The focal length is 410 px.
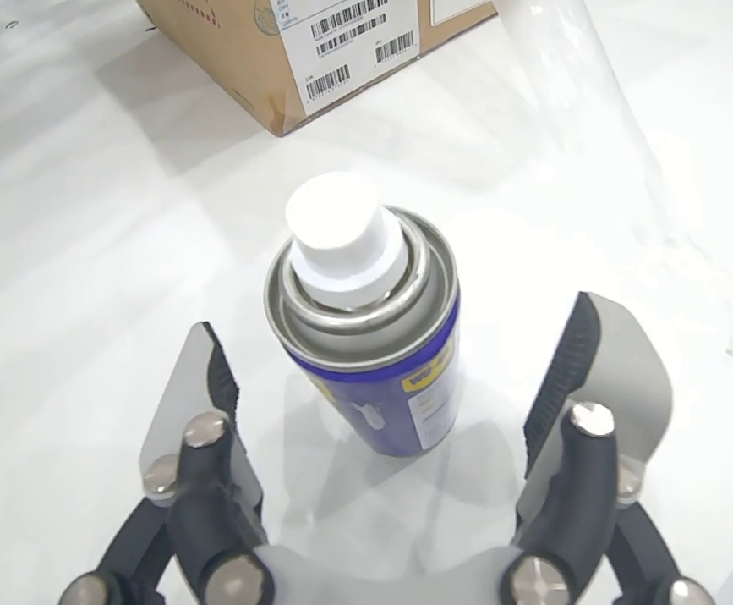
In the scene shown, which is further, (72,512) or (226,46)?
(226,46)

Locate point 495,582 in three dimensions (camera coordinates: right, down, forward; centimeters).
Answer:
(1.8, 4.1, 5.7)

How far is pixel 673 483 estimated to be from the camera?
0.450 feet

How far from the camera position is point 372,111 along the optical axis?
0.275m

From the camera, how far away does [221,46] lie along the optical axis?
0.845ft

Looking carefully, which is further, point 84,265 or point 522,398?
point 84,265

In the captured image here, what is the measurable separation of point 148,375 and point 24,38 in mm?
520

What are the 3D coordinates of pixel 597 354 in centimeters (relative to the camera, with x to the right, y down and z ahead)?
(4.9, 1.2, 8.2)

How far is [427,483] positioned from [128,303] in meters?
0.182

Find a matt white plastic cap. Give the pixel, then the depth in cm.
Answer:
[339, 226], 7.9 cm

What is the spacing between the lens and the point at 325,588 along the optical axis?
5.8 cm

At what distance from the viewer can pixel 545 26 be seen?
17.1cm

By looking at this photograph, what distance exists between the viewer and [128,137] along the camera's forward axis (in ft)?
1.030

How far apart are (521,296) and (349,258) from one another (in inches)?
5.08

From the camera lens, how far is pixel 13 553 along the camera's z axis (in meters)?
0.175

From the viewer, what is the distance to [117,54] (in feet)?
1.289

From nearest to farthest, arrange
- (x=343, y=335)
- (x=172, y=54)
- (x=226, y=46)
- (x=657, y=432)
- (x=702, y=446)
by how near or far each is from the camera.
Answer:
1. (x=657, y=432)
2. (x=343, y=335)
3. (x=702, y=446)
4. (x=226, y=46)
5. (x=172, y=54)

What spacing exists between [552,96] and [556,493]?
185 millimetres

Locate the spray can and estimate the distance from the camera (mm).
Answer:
(371, 338), 93 mm
